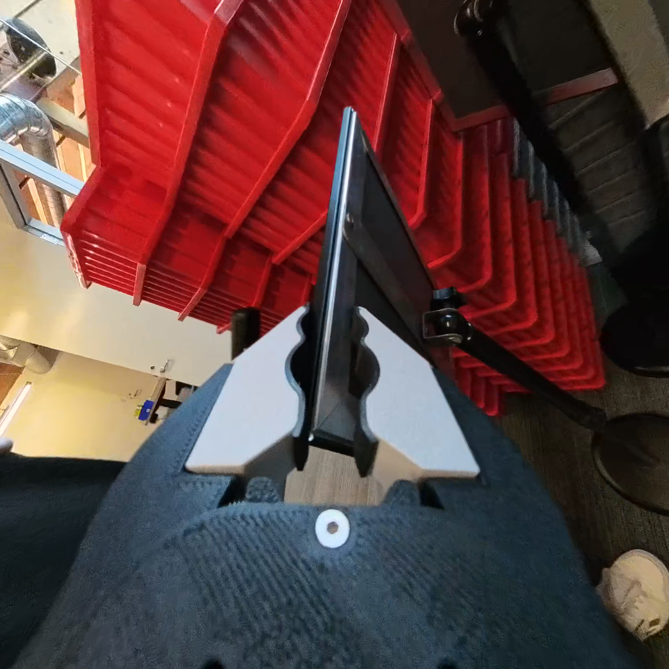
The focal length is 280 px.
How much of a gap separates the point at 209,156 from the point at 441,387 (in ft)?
1.34

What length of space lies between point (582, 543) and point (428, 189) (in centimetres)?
104.2

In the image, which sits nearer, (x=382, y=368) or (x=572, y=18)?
(x=382, y=368)

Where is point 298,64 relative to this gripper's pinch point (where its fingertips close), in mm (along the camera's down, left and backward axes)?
(-273, 39, -147)

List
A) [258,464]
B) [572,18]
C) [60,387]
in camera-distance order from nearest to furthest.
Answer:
[258,464] → [572,18] → [60,387]

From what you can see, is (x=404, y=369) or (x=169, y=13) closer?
(x=404, y=369)

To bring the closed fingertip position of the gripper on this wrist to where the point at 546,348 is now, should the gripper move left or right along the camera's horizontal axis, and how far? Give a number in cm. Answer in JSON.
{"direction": "right", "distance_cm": 50.0}

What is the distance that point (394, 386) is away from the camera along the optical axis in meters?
0.09

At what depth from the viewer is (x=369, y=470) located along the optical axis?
77 millimetres

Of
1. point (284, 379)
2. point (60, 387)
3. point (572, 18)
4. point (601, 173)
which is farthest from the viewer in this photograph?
point (60, 387)

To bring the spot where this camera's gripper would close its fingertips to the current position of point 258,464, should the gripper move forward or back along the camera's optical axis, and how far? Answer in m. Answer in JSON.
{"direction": "back", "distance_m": 0.088}

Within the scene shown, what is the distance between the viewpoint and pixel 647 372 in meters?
0.79

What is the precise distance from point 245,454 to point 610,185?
1.21 meters

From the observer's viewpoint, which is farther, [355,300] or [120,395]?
[120,395]

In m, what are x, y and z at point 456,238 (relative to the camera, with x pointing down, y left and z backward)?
(-0.150, -0.190, -0.439)

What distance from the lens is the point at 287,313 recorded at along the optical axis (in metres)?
0.57

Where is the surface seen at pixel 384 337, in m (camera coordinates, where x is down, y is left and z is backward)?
(0.001, -0.019, -0.108)

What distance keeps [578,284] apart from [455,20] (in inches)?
33.21

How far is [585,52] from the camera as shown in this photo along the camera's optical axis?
1.024ft

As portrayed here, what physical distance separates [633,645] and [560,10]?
1216 millimetres

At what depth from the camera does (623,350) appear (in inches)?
33.06

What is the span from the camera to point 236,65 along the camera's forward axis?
0.873ft

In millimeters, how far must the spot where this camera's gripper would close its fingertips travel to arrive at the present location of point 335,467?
1732

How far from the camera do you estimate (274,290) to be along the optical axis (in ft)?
1.83

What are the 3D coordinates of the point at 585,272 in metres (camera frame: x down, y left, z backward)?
(-0.227, -0.917, -1.026)

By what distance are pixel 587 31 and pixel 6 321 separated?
3.77 m

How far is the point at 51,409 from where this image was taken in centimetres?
421.8
